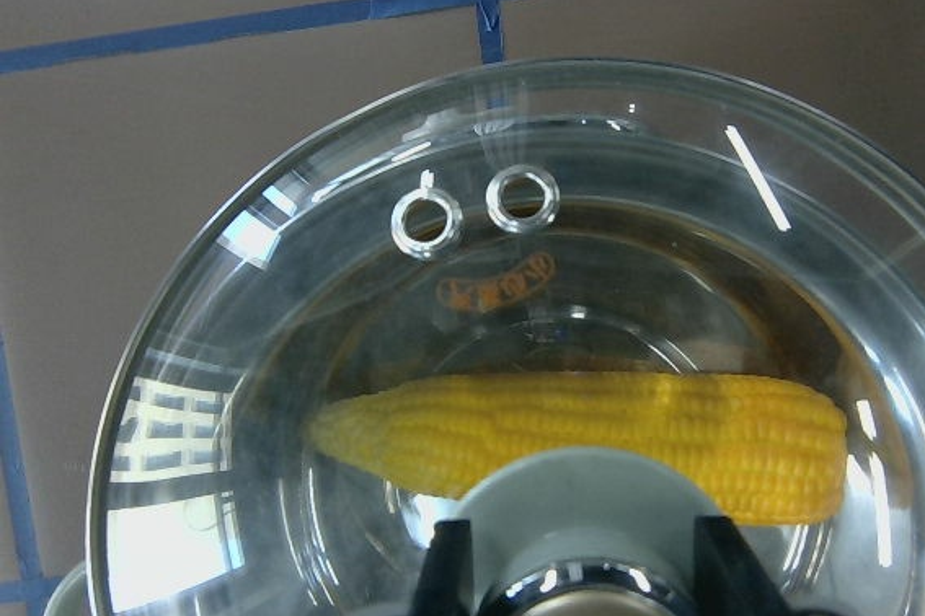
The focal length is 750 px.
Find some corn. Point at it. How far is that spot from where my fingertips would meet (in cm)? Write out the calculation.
Where the fingertips would meet: pixel (582, 558), depth ≈ 16.0 cm
Corn: pixel (759, 442), depth ≈ 23.3 cm
Forward = object depth - fingertip depth = 23.3 - 16.0 = 7.3 cm
Right of the fingertips ≈ 6.0 cm
Down from the fingertips ≈ -0.8 cm
Distance = sqrt(forward^2 + right^2 + down^2) = sqrt(7.3^2 + 6.0^2 + (-0.8)^2) = 9.5 cm
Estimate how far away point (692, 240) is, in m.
0.231
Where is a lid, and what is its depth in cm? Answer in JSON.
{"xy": [589, 215], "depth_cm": 23.3}
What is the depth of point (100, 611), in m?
0.188
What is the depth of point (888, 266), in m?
0.201
